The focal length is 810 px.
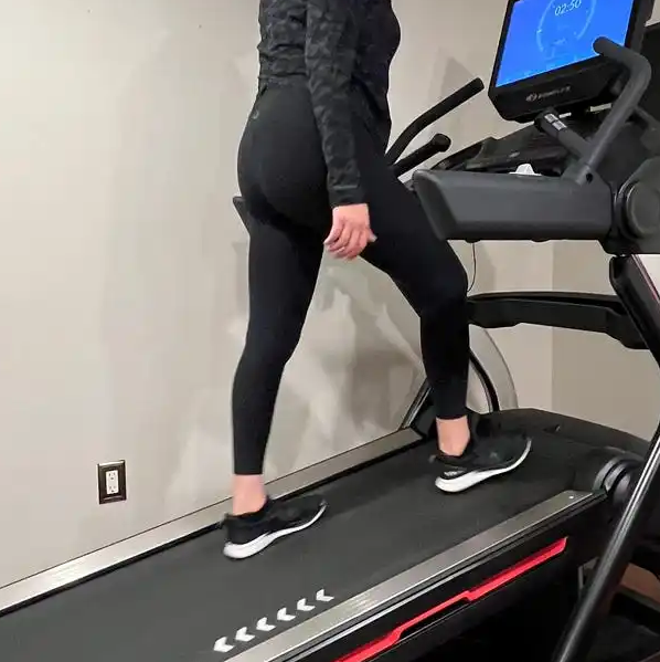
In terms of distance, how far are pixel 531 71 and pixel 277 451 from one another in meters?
1.36

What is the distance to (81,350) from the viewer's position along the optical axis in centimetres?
230

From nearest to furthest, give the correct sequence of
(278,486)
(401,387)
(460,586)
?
(460,586) < (278,486) < (401,387)

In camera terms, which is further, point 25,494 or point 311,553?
point 25,494

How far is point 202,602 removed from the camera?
1628 millimetres

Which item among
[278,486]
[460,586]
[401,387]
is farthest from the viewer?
[401,387]

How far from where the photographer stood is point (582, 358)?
3.00m

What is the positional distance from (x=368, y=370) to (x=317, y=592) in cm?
124

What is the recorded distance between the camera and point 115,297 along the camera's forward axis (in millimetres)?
2326

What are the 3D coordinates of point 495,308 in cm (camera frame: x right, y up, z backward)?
(40, 5, -197)

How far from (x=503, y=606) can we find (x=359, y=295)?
1300 mm

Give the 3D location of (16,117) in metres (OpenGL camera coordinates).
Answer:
(-0.83, 0.57, -2.18)

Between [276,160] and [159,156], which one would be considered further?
[159,156]

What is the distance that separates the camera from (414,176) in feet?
4.70

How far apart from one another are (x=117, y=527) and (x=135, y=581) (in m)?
0.61

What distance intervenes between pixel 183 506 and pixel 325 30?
4.87 ft

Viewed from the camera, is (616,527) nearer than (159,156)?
Yes

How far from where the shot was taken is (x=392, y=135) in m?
2.81

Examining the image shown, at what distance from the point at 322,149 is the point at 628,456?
3.06 ft

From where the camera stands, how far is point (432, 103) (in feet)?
9.15

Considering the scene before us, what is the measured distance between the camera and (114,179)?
7.55ft

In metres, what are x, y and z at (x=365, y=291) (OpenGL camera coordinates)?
(0.12, 0.13, -2.71)

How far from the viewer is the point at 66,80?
7.30 ft
